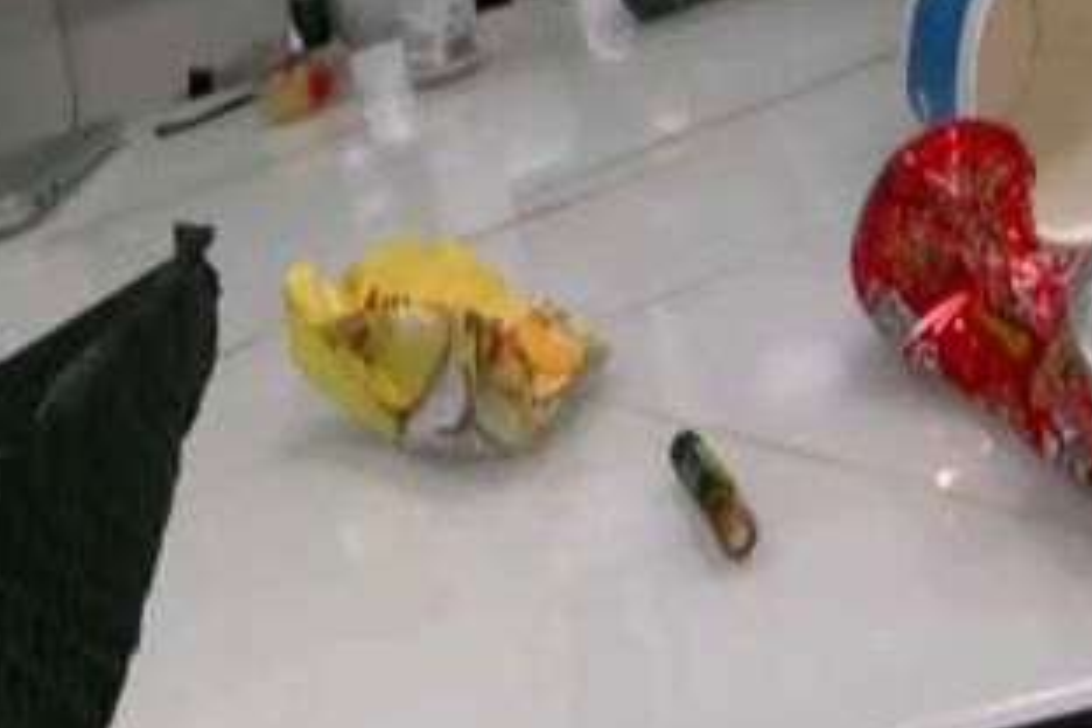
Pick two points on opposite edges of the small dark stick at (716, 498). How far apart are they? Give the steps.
Actual size ≈ 3.6 cm
Endpoints: (679, 436), (751, 556)
Size in pixels = √((751 − 679)² + (556 − 436)²) = 140 px
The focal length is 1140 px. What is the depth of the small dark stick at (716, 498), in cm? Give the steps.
Distance from the camera = focal length × actual size ÷ size in pixels = 1140 × 3.6 ÷ 140 = 29.3 cm
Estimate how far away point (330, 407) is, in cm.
40.0
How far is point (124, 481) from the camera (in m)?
0.097
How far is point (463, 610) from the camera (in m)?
0.285
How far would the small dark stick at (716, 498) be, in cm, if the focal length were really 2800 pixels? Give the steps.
Distance from the camera = focal length × actual size ÷ size in pixels = 2800 × 3.6 ÷ 140 = 72.0 cm
